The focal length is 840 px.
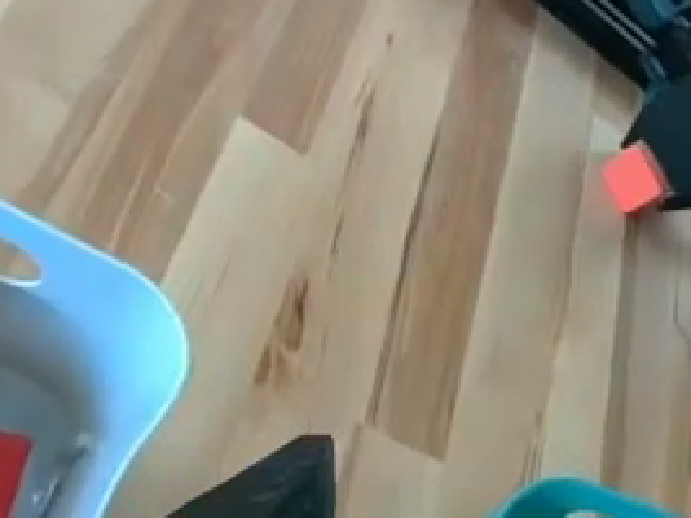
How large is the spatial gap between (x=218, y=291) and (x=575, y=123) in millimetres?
261

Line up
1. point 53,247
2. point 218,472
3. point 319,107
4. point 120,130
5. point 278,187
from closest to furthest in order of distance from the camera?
point 53,247 → point 218,472 → point 120,130 → point 278,187 → point 319,107

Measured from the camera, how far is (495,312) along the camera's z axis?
0.390m

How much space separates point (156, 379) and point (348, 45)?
0.236 metres

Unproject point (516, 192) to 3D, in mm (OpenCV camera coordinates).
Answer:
(89, -34, 431)

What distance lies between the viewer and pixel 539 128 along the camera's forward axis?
1.518 feet

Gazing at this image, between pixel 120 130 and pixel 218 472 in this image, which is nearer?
pixel 218 472

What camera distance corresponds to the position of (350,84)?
1.315ft

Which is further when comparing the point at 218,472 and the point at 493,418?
the point at 493,418

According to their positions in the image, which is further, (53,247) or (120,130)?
(120,130)

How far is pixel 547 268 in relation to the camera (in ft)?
1.380

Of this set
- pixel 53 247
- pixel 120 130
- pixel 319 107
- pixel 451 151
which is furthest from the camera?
pixel 451 151

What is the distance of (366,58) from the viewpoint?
41.3 cm

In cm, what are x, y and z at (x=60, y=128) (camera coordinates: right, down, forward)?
(-9.9, -4.5, 31.7)

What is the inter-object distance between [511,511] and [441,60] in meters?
0.258

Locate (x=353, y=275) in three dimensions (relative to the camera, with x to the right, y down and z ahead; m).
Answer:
(0.004, 0.007, 0.356)

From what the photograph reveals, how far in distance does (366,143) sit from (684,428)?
227 mm

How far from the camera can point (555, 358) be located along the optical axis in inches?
15.67

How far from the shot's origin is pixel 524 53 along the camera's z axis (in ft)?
1.583

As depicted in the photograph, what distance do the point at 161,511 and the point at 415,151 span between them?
8.13 inches

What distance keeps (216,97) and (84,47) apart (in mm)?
51

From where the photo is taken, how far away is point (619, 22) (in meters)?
0.520

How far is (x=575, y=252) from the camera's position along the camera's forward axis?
437 millimetres
